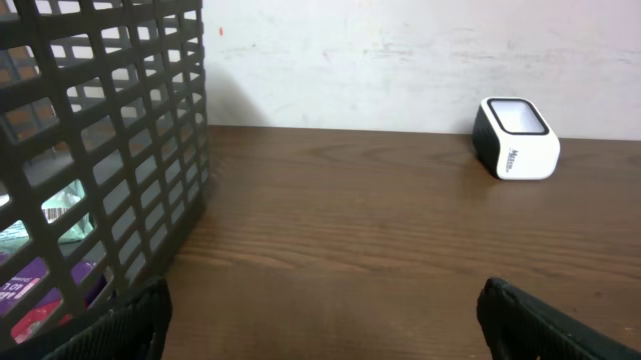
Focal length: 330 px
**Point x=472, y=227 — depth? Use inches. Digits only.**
15.0

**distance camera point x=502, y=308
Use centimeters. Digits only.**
8.2

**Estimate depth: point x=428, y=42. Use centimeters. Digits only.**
53.2

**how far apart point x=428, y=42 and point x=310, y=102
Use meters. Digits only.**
0.221

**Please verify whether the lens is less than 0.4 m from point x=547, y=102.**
no

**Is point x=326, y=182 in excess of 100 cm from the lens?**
no

